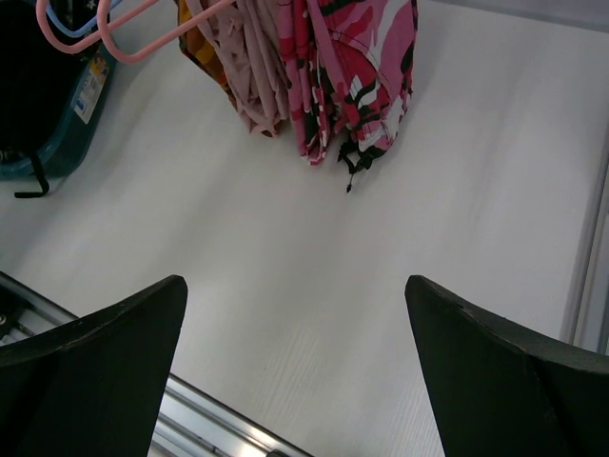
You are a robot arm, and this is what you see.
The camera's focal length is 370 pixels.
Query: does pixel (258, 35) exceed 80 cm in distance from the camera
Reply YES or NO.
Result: NO
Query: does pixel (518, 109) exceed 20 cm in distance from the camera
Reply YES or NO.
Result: YES
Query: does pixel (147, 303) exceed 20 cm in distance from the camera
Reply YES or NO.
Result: NO
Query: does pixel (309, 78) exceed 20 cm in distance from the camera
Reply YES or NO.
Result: YES
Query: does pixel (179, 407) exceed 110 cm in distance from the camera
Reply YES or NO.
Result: NO
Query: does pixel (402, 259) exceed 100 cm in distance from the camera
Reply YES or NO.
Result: NO
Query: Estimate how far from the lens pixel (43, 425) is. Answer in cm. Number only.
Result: 6.8
